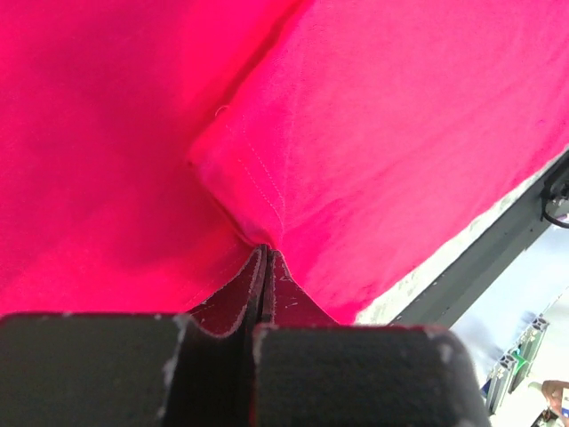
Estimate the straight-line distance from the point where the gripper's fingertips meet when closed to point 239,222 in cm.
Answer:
2.7

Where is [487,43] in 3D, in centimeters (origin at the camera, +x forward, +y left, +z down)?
(22.6, -13.4, -11.3)

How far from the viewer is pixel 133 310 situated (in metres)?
0.159

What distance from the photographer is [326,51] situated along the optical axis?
15.8 centimetres

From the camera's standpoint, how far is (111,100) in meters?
0.119

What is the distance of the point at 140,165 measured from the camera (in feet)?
0.439

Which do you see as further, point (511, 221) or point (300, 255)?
point (511, 221)

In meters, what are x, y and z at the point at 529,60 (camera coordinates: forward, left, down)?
(0.266, -0.190, -0.120)

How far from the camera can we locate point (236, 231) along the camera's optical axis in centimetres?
17.2

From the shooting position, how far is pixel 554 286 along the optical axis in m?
0.713

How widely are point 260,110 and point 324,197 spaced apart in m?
0.070

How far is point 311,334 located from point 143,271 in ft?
0.453

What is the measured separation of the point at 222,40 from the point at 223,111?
0.086 ft

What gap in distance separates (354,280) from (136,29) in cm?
20.8

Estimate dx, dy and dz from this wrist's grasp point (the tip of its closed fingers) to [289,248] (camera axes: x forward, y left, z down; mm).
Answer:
(53, -9, 1)

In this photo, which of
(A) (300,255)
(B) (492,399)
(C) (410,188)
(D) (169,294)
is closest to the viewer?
(D) (169,294)

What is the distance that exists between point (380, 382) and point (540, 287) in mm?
790

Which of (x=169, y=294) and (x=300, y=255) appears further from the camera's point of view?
(x=300, y=255)

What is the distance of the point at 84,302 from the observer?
145 mm

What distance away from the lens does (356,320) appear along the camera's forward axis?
289 millimetres

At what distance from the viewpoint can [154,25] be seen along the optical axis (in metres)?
0.116

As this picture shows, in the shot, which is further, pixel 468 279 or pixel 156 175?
pixel 468 279

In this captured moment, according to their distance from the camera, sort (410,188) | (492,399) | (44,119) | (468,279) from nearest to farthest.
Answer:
(44,119)
(410,188)
(468,279)
(492,399)

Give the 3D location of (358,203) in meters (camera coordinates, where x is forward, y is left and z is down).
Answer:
(0.221, -0.048, -0.008)

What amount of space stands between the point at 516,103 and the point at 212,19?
0.889 feet

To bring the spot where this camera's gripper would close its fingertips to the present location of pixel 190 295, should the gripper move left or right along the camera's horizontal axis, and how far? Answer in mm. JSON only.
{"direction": "left", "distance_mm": 40}

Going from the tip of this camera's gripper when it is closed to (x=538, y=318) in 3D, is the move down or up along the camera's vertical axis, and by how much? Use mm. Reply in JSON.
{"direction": "down", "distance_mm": 213}
